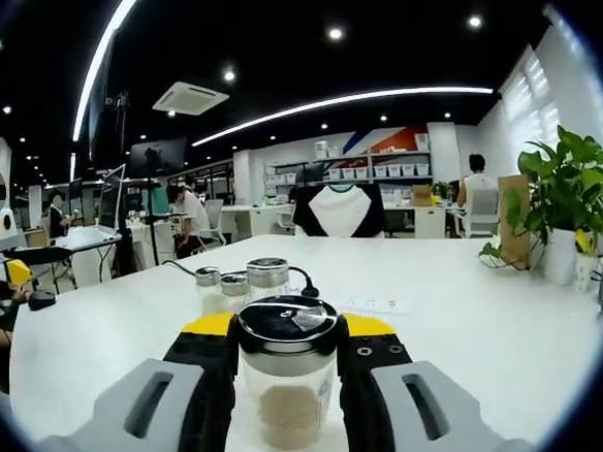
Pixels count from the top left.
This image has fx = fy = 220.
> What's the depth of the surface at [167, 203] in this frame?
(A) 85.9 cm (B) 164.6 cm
B
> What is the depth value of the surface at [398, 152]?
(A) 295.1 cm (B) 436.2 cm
B
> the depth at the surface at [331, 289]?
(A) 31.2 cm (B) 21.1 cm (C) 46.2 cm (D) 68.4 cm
C
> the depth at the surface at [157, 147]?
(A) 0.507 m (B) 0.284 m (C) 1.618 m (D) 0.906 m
C
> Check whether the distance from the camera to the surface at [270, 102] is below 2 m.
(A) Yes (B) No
B
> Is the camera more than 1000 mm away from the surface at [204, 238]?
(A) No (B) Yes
B
